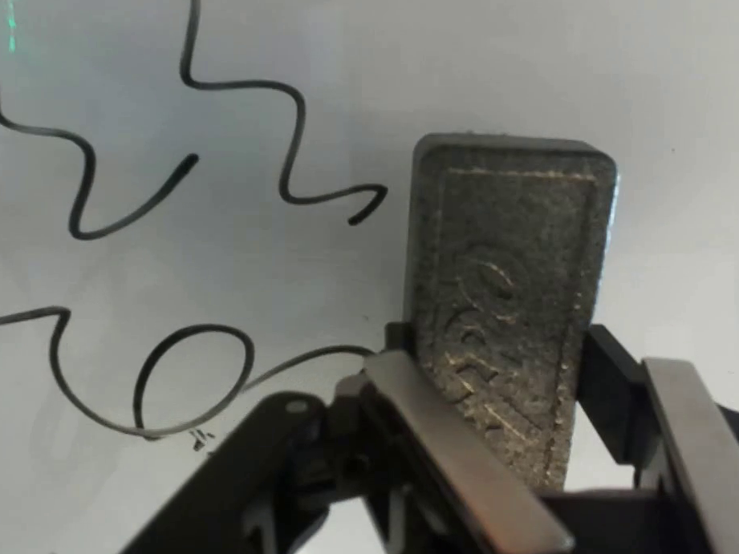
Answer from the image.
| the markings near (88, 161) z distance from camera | 20cm |
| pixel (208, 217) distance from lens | 21cm |
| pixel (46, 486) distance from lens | 21cm |
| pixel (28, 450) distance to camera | 21cm |
